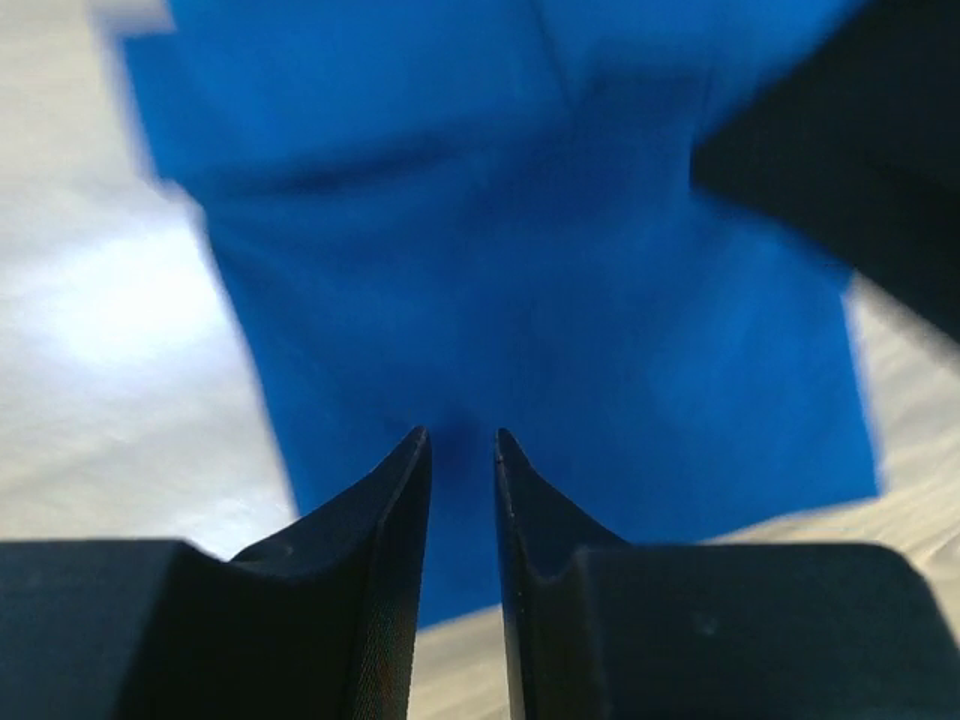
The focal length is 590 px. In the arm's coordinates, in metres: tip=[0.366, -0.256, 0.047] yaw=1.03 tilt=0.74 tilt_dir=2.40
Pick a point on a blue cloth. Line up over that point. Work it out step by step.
Blue cloth: pixel (465, 240)
Spot straight below the gripper: (446, 416)
Offset right in the picture ≈ 0.006 m
Offset up in the picture ≈ 0.052 m
Picture right, in the arm's axes = (cos(yaw), sin(yaw)) = (cos(1.03), sin(1.03)) = (0.515, 0.857)
Picture up, in the arm's axes = (-sin(yaw), cos(yaw)) = (-0.857, 0.515)
Move = offset right * picture right + offset up * picture up = 0.006 * (0.515, 0.857) + 0.052 * (-0.857, 0.515) = (-0.041, 0.032) m
Goal = tip + move = (0.366, -0.256) + (-0.041, 0.032) = (0.325, -0.224) m
Length of the move = sqrt((-0.041)^2 + 0.032^2) = 0.052 m
Lined up before the move (within 0.02 m)? 0.052 >= 0.02, so no
